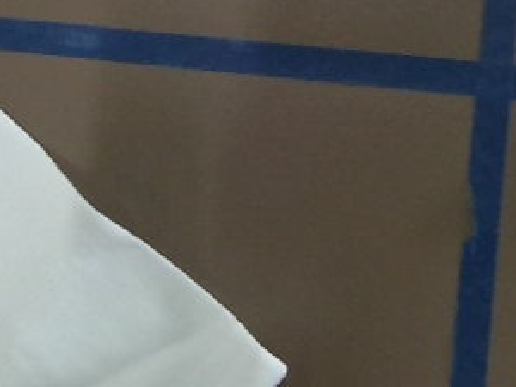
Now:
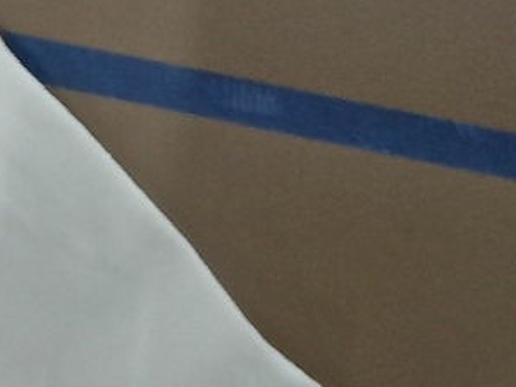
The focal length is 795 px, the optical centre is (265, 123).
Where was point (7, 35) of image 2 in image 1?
out of view
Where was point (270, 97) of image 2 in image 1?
[92, 34]
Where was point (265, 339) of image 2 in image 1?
[103, 214]
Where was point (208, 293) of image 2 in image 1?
[57, 182]
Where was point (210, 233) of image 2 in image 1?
[57, 139]
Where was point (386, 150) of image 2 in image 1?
[180, 64]
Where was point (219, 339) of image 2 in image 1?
[67, 216]
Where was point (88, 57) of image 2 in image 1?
out of view
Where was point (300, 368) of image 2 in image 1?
[130, 233]
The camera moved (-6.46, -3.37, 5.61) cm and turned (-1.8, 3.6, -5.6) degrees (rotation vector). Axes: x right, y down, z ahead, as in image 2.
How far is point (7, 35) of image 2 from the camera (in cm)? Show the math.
Match in image 1: out of view, so can't triangulate
Depth by eye ≈ 17.9 cm
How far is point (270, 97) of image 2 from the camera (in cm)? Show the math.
Match in image 1: (92, 34)
Lens distortion: small
Without the rotation = (92, 34) rotated by (1.8, -3.6, 5.6) degrees = (49, -12)
Parallax in x = 49 - 270 = -221 px
Pixels from centre = 49 - 265 = -216 px
Depth = (focal length * move right - pixels from centre * move ahead) / parallax = (795 * (-6.46) - (-216) * 5.61) / (-221) = (-5135.7 - (-1211.76)) / (-221) = -3923.94 / (-221) = 17.8 cm
